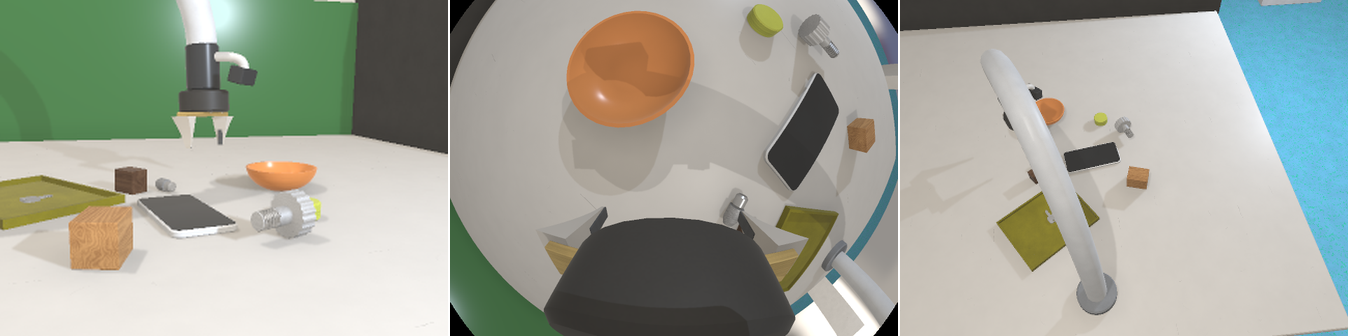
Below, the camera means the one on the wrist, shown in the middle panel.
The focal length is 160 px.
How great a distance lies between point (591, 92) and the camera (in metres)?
0.122

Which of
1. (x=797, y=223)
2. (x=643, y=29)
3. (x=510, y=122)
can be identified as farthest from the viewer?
(x=797, y=223)

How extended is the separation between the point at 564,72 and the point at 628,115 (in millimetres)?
100

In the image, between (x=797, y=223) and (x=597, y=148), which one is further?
(x=797, y=223)

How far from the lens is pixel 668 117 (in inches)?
5.69

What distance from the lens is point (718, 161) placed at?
0.157 m

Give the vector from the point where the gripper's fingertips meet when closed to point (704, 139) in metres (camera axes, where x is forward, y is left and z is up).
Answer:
(0.048, -0.030, 0.058)

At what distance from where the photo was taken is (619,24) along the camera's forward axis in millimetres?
98

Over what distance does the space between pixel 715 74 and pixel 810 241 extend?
30.9cm

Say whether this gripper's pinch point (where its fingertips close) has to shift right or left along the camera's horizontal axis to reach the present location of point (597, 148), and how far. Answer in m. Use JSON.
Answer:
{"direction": "left", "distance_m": 0.075}

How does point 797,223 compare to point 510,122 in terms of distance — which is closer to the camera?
point 510,122

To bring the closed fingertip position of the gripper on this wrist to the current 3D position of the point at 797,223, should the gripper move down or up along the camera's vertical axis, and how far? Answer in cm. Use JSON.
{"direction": "down", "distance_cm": 5.1}

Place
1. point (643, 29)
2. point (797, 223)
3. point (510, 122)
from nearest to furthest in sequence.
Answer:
point (643, 29)
point (510, 122)
point (797, 223)

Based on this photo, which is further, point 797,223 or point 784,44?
point 797,223

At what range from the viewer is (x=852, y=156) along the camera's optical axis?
0.166 meters

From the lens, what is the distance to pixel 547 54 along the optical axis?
116 mm

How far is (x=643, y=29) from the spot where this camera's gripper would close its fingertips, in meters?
0.159

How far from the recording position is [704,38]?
12.5 centimetres

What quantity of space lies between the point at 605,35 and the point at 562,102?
8.1 cm

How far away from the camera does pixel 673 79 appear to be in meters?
0.125

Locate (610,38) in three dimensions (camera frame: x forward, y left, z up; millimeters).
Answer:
(109, 59, 120)

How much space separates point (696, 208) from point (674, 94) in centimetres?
11.5

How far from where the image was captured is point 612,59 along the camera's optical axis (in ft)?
0.405

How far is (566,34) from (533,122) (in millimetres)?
112

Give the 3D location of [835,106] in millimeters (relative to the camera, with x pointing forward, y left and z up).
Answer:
(136, -229, 87)

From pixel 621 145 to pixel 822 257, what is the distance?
0.464 meters

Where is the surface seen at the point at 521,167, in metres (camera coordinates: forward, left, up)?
(0.147, 0.200, 0.001)
